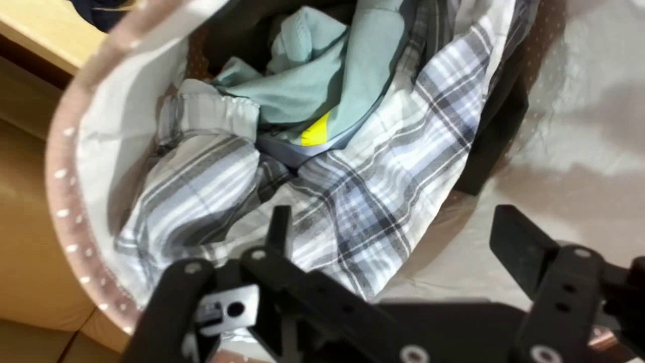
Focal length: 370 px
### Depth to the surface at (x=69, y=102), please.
That's 14.6 cm.

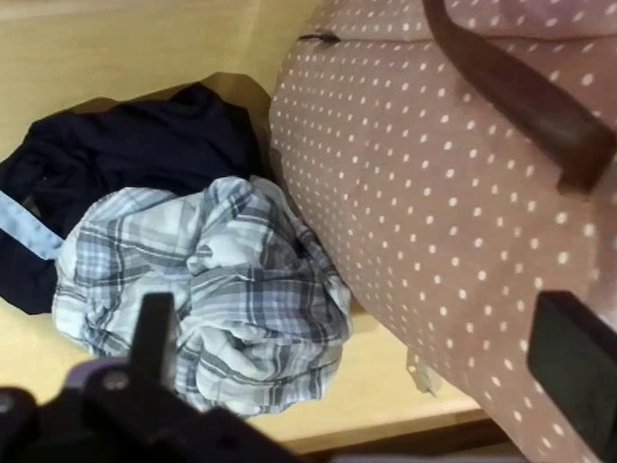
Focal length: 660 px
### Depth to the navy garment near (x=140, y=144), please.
That's 57.4 cm.

